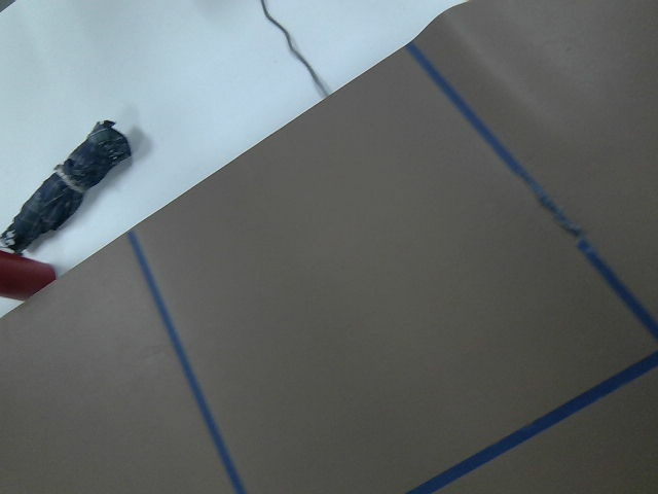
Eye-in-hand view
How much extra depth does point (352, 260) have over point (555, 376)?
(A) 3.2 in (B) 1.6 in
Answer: (A) 3.2 in
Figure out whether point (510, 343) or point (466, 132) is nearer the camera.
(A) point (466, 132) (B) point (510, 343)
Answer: (B) point (510, 343)
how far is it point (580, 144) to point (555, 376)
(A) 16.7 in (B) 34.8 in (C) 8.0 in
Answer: (C) 8.0 in
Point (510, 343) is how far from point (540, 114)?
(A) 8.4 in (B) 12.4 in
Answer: (A) 8.4 in
